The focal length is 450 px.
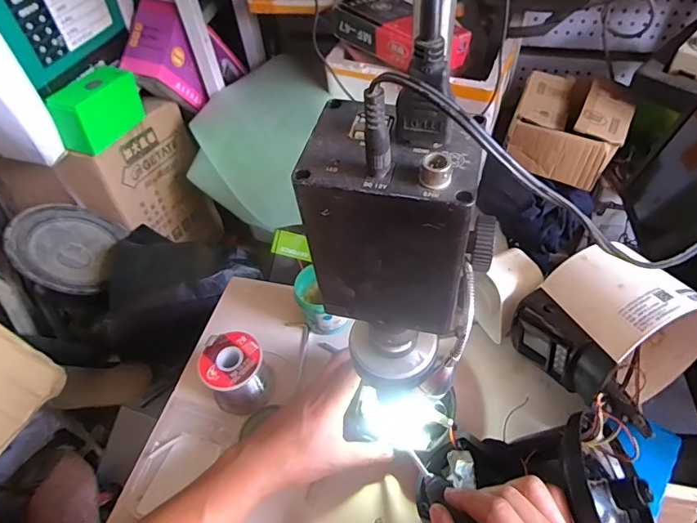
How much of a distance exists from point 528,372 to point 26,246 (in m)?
0.874

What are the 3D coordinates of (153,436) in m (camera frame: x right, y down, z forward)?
(-0.206, 0.186, 0.496)

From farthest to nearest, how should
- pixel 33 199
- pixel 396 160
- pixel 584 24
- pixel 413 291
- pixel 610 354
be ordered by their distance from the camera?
pixel 584 24
pixel 33 199
pixel 610 354
pixel 413 291
pixel 396 160

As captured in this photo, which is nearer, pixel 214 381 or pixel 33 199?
pixel 214 381

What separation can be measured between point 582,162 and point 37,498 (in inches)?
41.79

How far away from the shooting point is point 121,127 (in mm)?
927

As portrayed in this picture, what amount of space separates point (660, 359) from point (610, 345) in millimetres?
131

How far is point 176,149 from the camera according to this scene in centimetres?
106.3

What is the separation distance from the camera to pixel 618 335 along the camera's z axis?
0.373 meters

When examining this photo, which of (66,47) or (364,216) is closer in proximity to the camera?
(364,216)

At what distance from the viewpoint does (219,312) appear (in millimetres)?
589

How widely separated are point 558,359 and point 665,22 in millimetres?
1141

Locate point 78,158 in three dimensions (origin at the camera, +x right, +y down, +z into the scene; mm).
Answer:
(-505, -193, 890)

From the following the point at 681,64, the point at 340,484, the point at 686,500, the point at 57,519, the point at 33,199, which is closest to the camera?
the point at 340,484

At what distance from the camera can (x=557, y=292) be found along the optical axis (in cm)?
42.4

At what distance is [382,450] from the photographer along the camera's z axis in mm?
433

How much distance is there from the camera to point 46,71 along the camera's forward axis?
80.5 centimetres

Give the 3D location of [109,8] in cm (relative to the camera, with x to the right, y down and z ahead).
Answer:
(-44.3, -47.1, 87.7)

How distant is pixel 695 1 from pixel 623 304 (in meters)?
1.155

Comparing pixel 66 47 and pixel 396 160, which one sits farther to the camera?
pixel 66 47

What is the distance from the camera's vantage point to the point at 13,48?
2.421ft

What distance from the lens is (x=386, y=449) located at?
434 millimetres

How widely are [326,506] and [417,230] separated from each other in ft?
1.226
